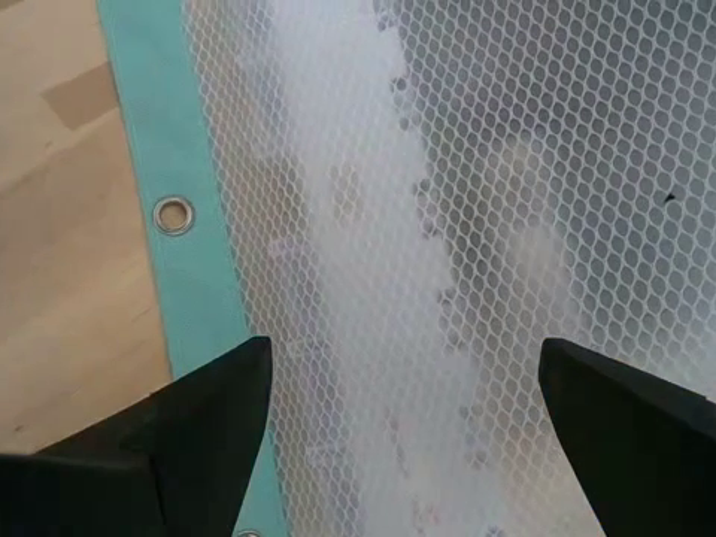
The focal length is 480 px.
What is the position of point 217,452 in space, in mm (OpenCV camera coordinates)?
(-21, 28, 71)

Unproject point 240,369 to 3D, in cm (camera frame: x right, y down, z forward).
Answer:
(-2.1, 1.8, 8.4)

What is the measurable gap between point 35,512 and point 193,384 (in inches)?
1.62

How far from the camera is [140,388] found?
5.89 inches

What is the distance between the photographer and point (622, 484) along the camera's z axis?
2.74 inches

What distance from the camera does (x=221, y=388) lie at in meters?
0.076

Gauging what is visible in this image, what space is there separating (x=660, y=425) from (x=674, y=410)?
0.010m

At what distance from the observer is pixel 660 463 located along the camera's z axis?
0.062 metres

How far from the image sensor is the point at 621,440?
2.74 inches

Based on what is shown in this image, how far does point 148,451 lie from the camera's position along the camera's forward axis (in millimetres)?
56

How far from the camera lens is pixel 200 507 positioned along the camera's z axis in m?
0.066

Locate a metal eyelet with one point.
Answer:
(173, 214)

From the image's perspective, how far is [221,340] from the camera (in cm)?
15.7
